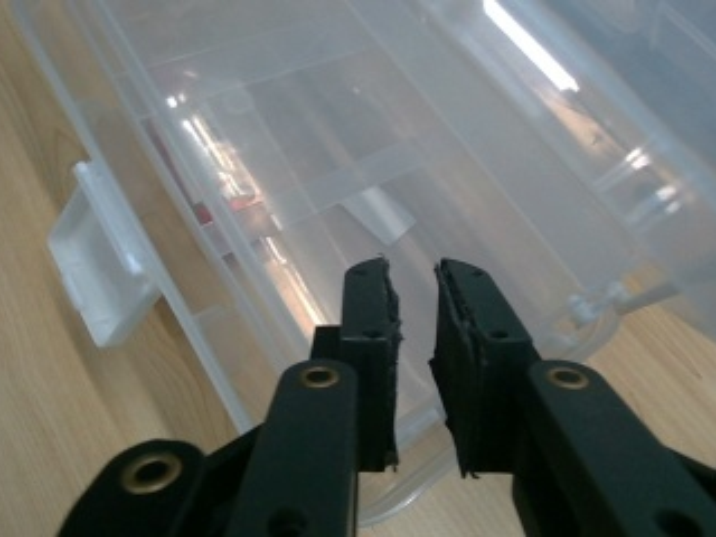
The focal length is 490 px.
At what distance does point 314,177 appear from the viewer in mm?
282

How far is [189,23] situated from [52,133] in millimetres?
123

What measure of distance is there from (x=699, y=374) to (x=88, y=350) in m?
0.401

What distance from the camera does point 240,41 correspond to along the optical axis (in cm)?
30.4

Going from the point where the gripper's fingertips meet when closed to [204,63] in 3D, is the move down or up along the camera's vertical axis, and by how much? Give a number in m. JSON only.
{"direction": "up", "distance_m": 0.129}

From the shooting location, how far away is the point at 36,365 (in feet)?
0.873

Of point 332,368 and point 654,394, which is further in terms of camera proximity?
point 654,394

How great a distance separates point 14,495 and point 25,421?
35mm

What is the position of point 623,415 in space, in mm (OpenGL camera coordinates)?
(35, -19, -62)

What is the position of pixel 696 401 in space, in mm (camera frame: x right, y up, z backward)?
(235, -92, -329)

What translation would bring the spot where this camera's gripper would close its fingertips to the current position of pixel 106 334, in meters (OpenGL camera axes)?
(-0.126, -0.024, -0.112)

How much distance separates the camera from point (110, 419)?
26.1 centimetres

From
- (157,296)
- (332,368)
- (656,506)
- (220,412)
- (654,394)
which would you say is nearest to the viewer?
(656,506)

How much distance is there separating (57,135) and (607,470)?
0.383 metres

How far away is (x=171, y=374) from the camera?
0.276 m

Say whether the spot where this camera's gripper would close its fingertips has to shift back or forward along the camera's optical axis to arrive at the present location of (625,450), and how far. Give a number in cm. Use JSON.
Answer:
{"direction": "back", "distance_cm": 5.7}

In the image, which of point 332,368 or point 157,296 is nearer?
point 332,368

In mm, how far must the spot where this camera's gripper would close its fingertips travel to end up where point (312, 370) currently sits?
44

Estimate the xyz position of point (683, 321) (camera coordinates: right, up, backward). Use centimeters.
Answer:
(24.2, -3.9, -35.3)

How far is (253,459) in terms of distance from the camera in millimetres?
56

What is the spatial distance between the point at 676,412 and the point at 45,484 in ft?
1.243

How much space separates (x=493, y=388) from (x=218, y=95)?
0.869 ft

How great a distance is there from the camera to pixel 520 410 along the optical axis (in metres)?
0.073

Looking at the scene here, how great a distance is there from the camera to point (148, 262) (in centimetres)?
20.3

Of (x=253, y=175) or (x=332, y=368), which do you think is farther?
(x=253, y=175)

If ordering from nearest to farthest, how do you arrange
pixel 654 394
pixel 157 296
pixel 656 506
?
pixel 656 506
pixel 157 296
pixel 654 394

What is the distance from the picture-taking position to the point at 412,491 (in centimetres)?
26.4
